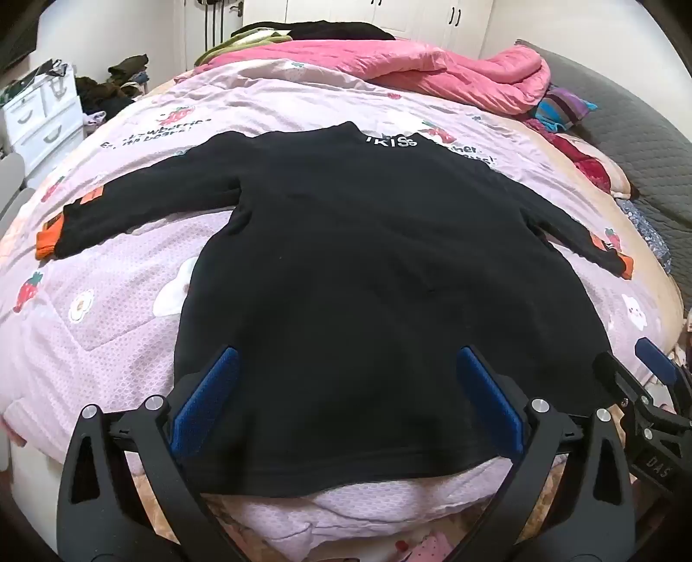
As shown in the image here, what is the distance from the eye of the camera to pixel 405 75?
774mm

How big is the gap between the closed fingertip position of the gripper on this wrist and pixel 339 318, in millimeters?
49

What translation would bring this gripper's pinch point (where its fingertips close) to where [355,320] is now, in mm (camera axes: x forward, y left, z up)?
(49, -7, 4)

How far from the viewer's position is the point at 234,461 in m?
0.114

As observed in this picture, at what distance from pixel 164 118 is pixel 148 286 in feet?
1.573

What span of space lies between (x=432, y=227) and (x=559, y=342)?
182 mm

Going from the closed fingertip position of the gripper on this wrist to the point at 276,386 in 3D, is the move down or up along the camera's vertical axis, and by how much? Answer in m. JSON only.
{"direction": "down", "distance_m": 0.031}

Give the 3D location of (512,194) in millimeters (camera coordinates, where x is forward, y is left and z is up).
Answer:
(360, -272, 132)

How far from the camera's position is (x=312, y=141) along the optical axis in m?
0.356

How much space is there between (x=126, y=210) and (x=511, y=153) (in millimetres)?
765

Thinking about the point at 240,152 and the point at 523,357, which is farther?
the point at 240,152

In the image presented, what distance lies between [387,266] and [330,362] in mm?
94

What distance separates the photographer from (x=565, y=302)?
21.8cm

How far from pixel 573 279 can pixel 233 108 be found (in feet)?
2.120

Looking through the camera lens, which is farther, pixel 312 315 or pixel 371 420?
pixel 312 315

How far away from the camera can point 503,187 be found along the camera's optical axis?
36.8 cm

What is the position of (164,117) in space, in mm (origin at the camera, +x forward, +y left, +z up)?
(410, 401, 349)

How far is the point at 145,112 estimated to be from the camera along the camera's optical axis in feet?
1.429

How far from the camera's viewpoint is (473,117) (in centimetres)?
67.2

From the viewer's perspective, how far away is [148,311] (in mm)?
166

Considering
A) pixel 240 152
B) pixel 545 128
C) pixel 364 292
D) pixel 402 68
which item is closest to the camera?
pixel 364 292

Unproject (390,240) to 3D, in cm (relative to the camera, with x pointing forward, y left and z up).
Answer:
(24.0, -4.1, 3.2)

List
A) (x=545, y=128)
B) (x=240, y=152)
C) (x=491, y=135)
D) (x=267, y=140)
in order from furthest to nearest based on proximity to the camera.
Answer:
(x=545, y=128) > (x=491, y=135) > (x=267, y=140) > (x=240, y=152)

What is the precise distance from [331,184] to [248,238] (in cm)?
12.3

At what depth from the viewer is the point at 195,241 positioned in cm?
22.2

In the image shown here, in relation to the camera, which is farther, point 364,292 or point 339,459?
point 364,292

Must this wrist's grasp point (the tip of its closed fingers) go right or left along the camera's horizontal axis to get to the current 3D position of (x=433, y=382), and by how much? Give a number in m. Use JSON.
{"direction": "right", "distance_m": 0.058}
